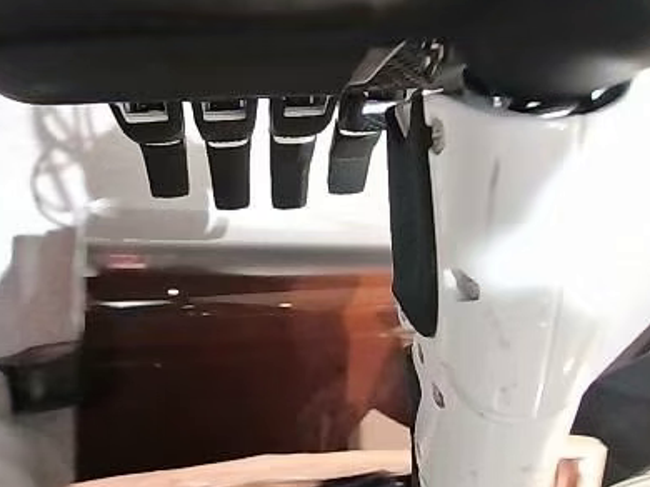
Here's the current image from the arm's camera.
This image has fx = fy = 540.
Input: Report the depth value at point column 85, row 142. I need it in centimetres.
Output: Point column 85, row 142 appears at a camera distance of 45.3 cm.
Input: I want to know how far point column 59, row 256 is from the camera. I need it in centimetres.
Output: From the viewpoint of this photo, point column 59, row 256 is 44.2 cm away.
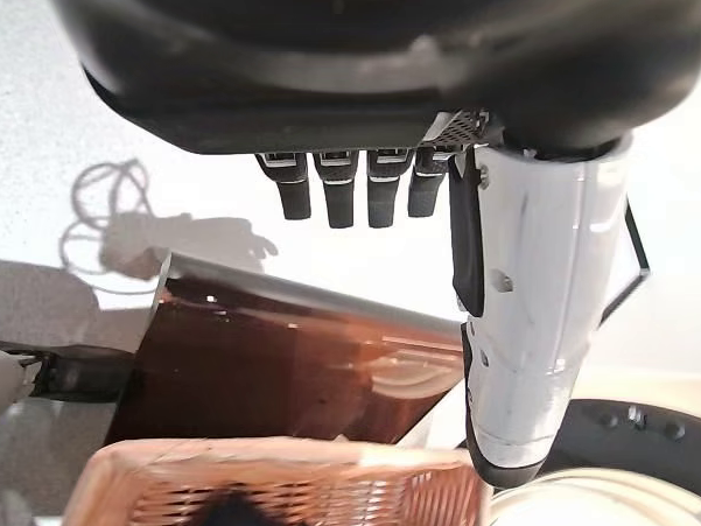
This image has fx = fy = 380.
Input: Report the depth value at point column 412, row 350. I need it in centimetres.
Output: Point column 412, row 350 appears at a camera distance of 28.7 cm.
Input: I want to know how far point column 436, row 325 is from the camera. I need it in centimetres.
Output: From the viewpoint of this photo, point column 436, row 325 is 28.7 cm away.
